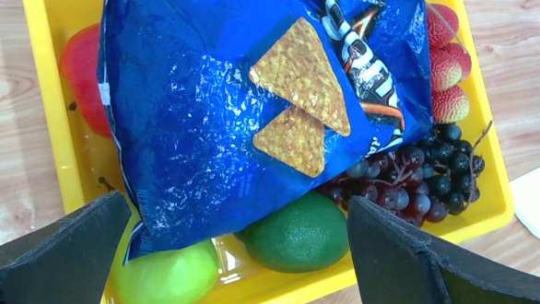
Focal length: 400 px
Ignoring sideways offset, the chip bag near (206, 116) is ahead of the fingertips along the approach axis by 66 mm.
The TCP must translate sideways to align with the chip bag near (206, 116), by 14 mm to the left.
